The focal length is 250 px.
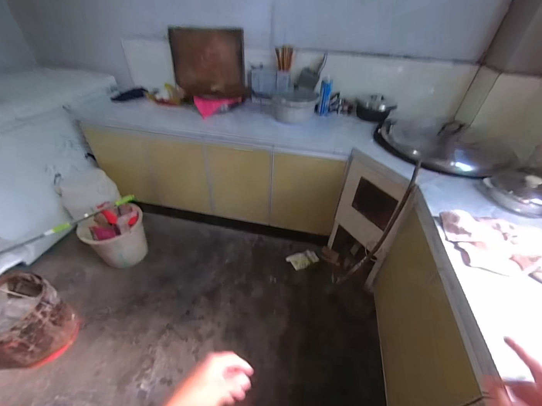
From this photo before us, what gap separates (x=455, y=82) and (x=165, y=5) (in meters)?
1.810

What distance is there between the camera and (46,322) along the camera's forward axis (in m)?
1.042

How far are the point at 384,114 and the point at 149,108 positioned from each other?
4.544 ft

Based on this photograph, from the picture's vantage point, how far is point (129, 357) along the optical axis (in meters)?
1.173

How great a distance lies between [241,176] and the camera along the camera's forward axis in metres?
2.047

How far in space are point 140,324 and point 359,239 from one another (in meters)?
1.256

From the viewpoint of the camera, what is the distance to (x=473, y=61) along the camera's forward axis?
1.486 metres

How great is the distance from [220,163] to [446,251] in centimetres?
159.6

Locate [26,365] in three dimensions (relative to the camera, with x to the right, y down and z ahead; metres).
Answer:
(-1.095, 0.726, 1.106)

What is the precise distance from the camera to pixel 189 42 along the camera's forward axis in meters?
1.484

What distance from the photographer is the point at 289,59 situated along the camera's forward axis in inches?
58.98

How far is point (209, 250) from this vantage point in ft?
5.642

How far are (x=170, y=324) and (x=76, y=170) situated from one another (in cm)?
109.2

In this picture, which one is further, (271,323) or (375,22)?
(375,22)

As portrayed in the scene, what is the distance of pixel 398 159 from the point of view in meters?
1.132

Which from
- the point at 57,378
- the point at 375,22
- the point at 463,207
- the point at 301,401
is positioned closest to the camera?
the point at 463,207

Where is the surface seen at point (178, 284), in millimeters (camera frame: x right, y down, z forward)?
(-564, 495, 1508)

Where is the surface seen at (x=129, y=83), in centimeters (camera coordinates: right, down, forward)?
(-96.5, -81.2, 168.7)

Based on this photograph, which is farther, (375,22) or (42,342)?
(375,22)

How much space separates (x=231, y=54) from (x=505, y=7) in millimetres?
1433

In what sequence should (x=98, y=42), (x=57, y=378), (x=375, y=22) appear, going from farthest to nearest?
(x=375, y=22) > (x=98, y=42) > (x=57, y=378)

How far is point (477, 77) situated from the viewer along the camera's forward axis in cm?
135.4

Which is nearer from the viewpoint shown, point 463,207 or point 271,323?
point 463,207
